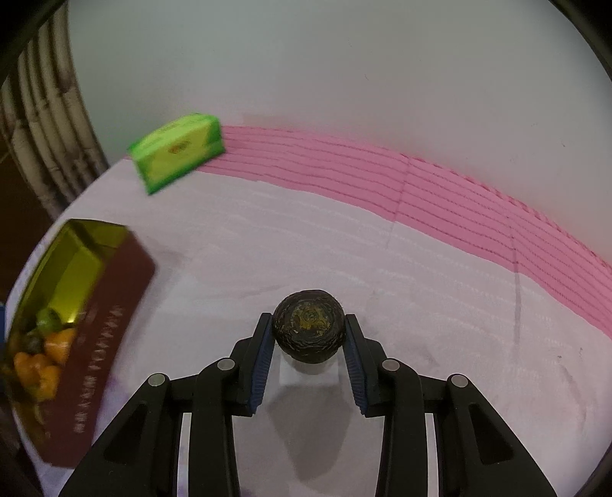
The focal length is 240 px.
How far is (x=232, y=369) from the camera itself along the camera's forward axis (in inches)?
2.89

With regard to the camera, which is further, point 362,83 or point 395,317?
point 362,83

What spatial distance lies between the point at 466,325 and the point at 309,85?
1.154 ft

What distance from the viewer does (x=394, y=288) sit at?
17.0cm

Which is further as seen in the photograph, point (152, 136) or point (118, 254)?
point (152, 136)

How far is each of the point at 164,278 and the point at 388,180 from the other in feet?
0.84

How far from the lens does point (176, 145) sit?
0.823 ft

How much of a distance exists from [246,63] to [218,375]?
41.9 centimetres

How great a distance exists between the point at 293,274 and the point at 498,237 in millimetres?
225

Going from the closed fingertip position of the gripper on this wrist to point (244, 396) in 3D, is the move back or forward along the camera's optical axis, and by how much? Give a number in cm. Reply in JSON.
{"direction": "back", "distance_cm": 6.5}

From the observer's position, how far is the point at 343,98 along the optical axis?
27.0 cm

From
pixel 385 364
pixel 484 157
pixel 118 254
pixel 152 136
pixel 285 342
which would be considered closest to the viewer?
pixel 385 364

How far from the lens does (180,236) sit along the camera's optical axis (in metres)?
0.21

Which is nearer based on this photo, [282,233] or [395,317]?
[395,317]

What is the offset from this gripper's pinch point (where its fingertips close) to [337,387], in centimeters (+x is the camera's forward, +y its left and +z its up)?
(0.0, -1.8, -4.2)

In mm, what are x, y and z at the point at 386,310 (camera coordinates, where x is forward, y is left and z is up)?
(159, -57, -36)

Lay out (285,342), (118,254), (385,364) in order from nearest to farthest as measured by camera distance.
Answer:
1. (385,364)
2. (285,342)
3. (118,254)

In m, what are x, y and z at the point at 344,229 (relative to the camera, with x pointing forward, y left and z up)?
(0.207, -0.033, 0.027)

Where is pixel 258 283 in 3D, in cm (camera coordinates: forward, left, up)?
(17.7, 3.7, -1.8)

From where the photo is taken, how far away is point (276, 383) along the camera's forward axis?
132 mm

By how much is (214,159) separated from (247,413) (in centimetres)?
33.6

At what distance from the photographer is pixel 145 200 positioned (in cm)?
25.8

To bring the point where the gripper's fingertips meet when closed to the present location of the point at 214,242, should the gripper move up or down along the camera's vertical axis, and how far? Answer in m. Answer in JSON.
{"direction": "up", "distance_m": 0.052}

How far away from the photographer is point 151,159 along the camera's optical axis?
9.23 inches

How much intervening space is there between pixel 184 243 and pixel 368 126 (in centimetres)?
27.9

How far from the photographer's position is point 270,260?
189mm

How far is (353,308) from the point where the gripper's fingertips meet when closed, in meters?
0.05
